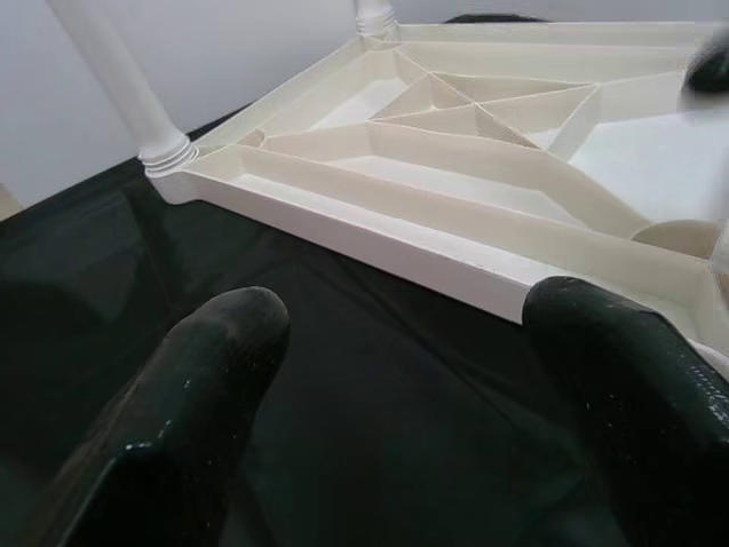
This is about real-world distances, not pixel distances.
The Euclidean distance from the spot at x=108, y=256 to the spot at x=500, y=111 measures 13.6 inches.
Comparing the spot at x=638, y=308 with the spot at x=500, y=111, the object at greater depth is the spot at x=500, y=111.
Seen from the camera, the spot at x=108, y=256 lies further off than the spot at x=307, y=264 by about 3.1 inches.
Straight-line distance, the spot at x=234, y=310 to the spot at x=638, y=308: 2.7 inches.
